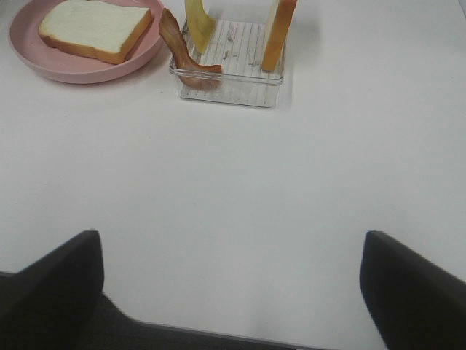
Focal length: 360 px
distance from fingertips to the white bread slice at [103, 30]	443 millimeters
